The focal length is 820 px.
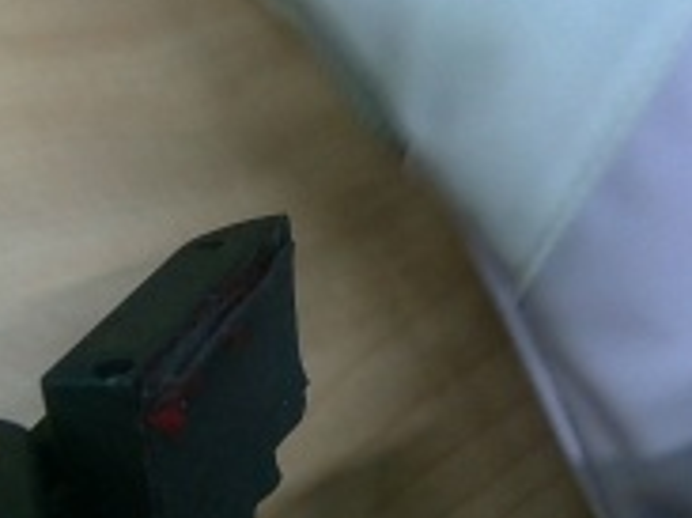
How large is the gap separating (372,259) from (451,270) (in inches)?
0.53

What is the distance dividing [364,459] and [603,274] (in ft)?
0.18

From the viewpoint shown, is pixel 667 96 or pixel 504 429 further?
pixel 504 429

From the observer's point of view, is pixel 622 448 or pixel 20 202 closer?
pixel 622 448

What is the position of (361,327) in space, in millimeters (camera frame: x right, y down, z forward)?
(3, 11, 134)

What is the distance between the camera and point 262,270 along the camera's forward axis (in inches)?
3.55

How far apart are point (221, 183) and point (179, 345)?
0.07 meters

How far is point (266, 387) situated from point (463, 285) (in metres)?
0.06

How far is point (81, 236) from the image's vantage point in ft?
0.44

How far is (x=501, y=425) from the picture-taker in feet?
0.43

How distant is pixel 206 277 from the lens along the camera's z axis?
0.09 m

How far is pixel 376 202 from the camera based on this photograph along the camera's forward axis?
0.14 metres

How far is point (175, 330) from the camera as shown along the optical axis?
0.08 metres

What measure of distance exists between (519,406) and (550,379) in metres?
0.04

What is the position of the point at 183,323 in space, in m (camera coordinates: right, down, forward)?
(-0.014, 0.006, 0.077)

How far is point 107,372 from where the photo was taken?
7.2 cm

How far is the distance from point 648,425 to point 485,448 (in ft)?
0.14

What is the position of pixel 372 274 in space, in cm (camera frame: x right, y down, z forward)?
(0.5, 0.2, 13.7)

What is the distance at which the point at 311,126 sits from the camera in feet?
0.48

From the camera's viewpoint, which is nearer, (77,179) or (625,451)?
(625,451)

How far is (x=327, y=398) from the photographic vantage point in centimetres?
12.9
